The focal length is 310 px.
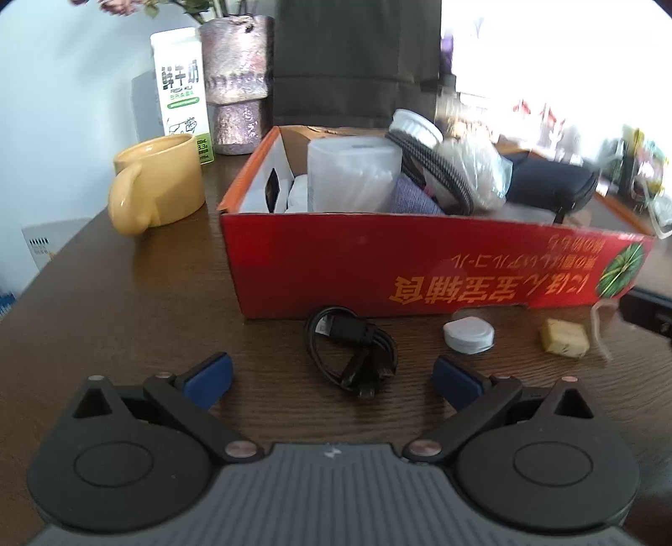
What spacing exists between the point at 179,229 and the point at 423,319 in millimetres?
236

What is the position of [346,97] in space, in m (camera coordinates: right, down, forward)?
(0.020, -0.281, 0.425)

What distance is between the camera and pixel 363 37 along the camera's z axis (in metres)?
0.365

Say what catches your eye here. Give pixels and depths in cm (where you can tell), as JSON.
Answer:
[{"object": "yellow mug", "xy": [157, 189], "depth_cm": 25.7}, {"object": "yellow block", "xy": [564, 342], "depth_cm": 15.4}, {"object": "coiled black cable", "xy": [353, 348]}, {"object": "milk carton", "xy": [182, 84], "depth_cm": 35.5}, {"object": "thin whitish strip", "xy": [595, 323], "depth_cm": 17.8}, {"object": "white round cap", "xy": [468, 336], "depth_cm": 15.8}]

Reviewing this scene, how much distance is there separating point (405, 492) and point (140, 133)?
0.756 meters

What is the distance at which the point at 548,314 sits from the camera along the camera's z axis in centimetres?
18.7

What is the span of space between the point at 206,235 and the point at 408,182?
0.180 meters

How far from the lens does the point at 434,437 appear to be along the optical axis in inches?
2.47

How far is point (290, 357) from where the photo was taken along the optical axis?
0.164 metres

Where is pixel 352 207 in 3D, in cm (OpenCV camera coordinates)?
(1.3, -5.1, 21.3)

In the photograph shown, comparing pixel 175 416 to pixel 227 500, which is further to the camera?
pixel 175 416

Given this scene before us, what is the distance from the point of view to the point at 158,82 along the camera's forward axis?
0.332m

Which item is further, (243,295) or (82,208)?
(82,208)

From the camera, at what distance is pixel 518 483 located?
42 millimetres

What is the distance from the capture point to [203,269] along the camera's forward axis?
0.227 metres

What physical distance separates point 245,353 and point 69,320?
0.154 metres

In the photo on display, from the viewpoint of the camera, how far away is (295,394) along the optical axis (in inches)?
5.77

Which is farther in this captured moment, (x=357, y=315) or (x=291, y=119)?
(x=291, y=119)
